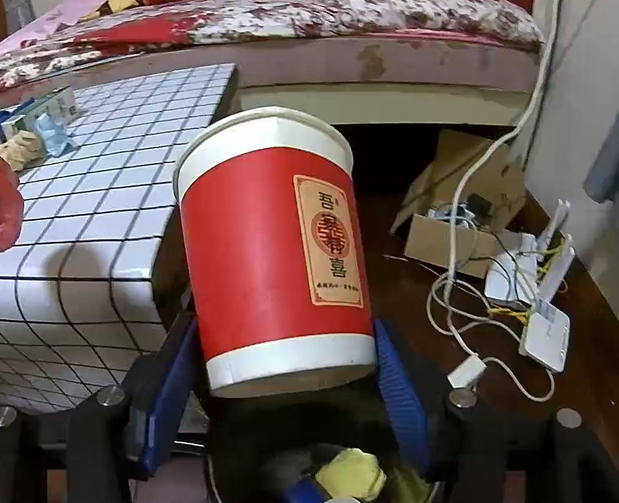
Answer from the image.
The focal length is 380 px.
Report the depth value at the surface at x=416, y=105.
0.782m
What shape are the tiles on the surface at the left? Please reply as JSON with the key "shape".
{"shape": "square"}
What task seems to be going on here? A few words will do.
Throwing a paper cup away
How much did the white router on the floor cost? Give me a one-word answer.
Unknown
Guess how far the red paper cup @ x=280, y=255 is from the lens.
0.102m
